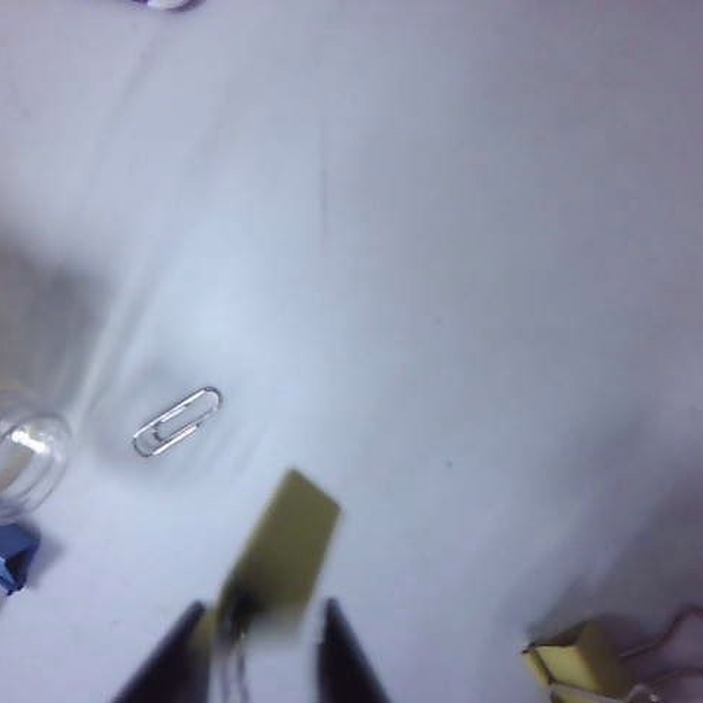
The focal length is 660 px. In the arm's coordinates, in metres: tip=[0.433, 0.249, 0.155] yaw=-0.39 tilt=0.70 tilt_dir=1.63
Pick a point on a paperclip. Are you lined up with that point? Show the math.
Paperclip: pixel (150, 440)
Where the gripper would land if lowered vertically: (388, 530)
Offset right in the image ≈ -0.066 m
Offset up in the image ≈ 0.017 m
Image right, in the arm's axes = (cos(yaw), sin(yaw)) = (cos(-0.39), sin(-0.39)) = (0.925, -0.380)
Image up, in the arm's axes = (-sin(yaw), cos(yaw)) = (0.380, 0.925)
Move = offset right · image right + offset up · image up = -0.066 · (0.925, -0.380) + 0.017 · (0.380, 0.925) = (-0.055, 0.041) m
Target = tip + move = (0.433, 0.249) + (-0.055, 0.041) = (0.378, 0.290) m
Length of the move = √((-0.055)² + 0.041²) = 0.069 m
Lined up (within 0.02 m)? 0.069 ≥ 0.02, so no
